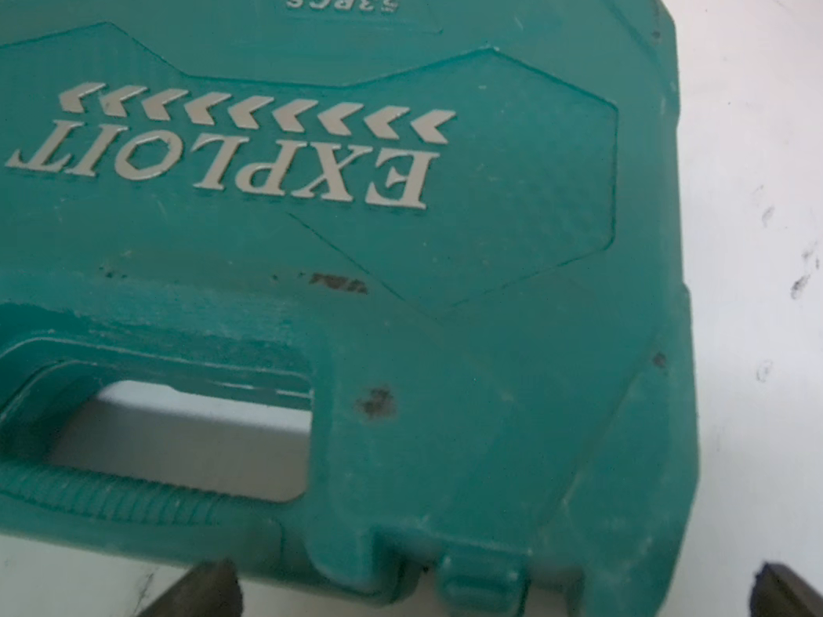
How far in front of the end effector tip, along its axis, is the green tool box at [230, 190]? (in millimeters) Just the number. 69
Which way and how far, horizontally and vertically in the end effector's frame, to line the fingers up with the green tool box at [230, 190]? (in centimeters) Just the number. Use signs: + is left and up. (6.7, 4.9)
